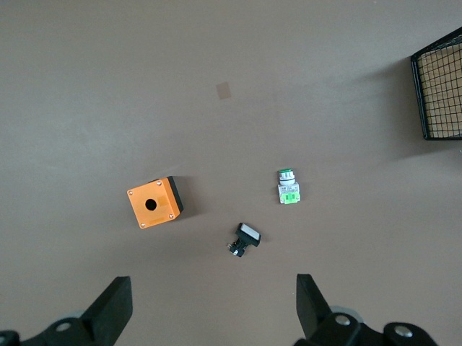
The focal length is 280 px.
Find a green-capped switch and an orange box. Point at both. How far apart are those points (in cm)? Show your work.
Green-capped switch: pixel (289, 189), depth ~ 52.1 cm
Orange box: pixel (156, 202), depth ~ 50.2 cm
Difference in the image plane ~ 24.4 cm
Depth difference = 52.1 - 50.2 = 1.9 cm
Total distance = sqrt(difference in the image plane**2 + depth difference**2) = sqrt(24.4**2 + 1.9**2) = 24.5 cm
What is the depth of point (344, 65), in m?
0.508
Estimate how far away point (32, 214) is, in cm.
59.9
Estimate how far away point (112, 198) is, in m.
0.579
